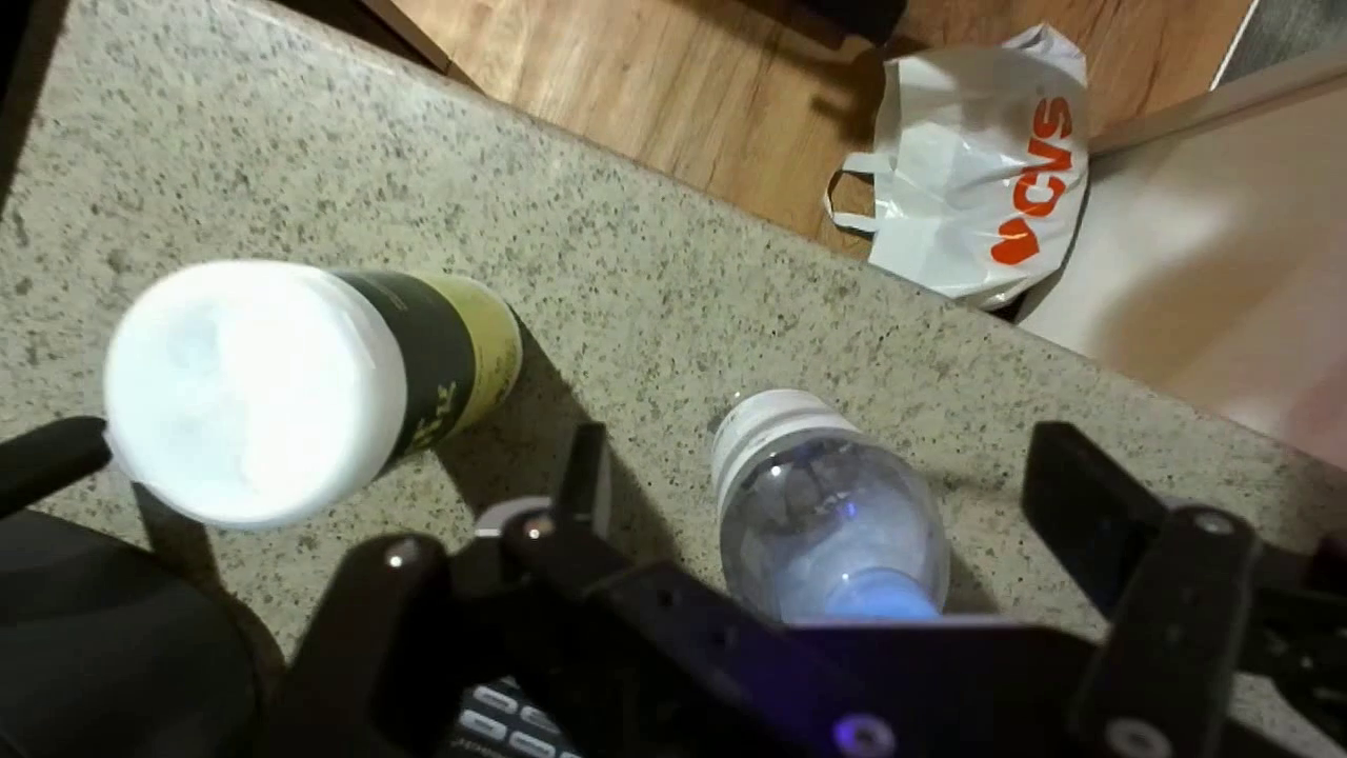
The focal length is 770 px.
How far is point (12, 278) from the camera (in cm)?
44.3
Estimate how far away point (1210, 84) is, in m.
1.248
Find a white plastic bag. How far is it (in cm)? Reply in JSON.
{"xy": [974, 164], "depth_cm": 105.6}
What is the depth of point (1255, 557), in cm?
11.2
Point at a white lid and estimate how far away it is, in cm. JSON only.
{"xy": [255, 382], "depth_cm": 23.6}
